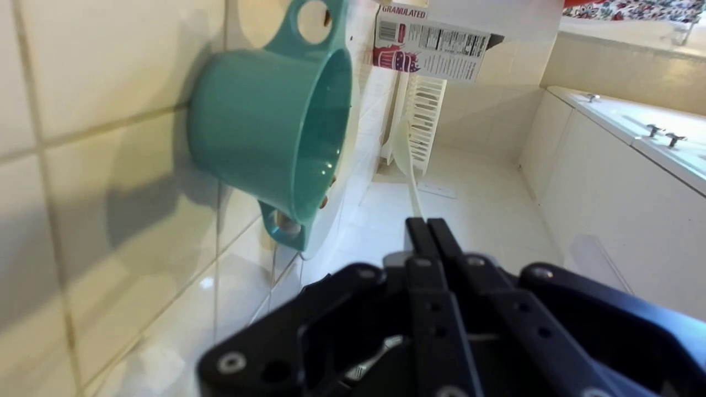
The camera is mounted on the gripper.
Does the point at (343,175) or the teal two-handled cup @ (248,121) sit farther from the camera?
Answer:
point at (343,175)
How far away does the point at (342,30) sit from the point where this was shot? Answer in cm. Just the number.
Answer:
19.8
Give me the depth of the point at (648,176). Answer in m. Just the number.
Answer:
0.680
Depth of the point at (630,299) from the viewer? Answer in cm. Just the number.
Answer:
10.8
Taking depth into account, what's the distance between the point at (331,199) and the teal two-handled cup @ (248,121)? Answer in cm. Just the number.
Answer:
35.2
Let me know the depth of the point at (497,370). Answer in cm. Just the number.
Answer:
8.6
